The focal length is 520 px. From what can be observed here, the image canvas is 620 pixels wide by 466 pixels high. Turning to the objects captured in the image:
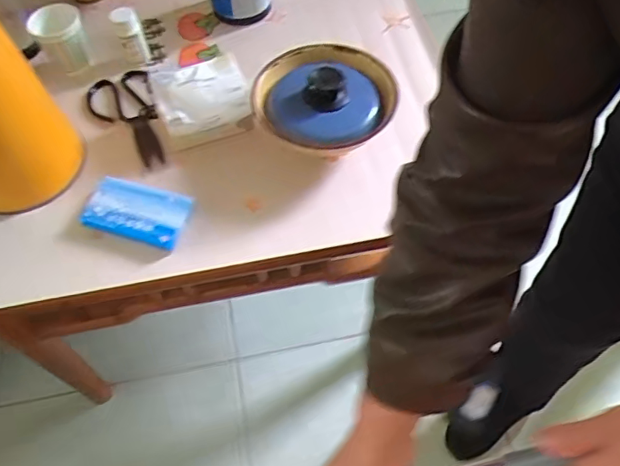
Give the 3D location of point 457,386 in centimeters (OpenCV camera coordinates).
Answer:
(10.8, 11.3, 38.6)

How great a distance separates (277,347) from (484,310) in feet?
2.775

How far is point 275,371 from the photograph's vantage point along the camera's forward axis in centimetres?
118.4

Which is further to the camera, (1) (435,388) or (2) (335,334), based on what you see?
(2) (335,334)

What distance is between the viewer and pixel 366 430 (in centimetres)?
44.3

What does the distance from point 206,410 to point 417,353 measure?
0.890 meters

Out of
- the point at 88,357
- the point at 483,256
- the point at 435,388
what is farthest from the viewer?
the point at 88,357

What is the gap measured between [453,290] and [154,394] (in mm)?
949

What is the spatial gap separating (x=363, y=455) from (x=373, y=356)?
0.341 ft

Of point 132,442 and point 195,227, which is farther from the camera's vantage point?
point 132,442

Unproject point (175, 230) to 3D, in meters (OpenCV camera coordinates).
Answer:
(-0.166, -0.003, 0.648)

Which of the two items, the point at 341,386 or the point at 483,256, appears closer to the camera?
the point at 483,256

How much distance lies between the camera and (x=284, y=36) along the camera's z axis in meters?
0.967

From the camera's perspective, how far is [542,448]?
0.401 m

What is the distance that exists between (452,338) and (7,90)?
0.588 meters

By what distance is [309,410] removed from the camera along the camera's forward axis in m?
1.094

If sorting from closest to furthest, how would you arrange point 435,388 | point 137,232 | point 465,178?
point 465,178 < point 435,388 < point 137,232

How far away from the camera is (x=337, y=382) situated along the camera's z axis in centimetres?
111.6

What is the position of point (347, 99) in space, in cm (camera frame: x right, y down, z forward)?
(4.8, -17.0, 66.9)

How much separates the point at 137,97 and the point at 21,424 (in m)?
0.810

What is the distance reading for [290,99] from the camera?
2.197ft

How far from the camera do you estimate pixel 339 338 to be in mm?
1168

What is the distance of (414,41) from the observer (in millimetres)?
911
